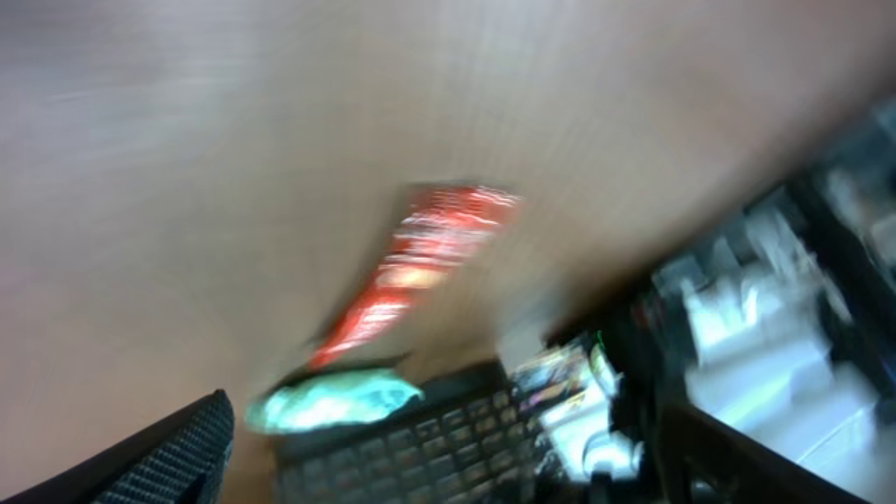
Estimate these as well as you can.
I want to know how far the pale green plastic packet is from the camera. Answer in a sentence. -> The pale green plastic packet has a depth from the camera of 33 cm.
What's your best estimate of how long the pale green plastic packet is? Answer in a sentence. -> In the real world, the longest dimension of the pale green plastic packet is about 13 cm.
